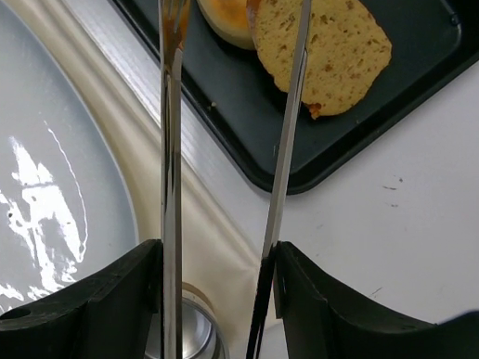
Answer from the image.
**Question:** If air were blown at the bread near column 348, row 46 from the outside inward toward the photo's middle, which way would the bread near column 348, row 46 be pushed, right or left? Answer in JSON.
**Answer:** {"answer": "left"}

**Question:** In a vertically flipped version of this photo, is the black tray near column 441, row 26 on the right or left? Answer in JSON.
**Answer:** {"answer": "right"}

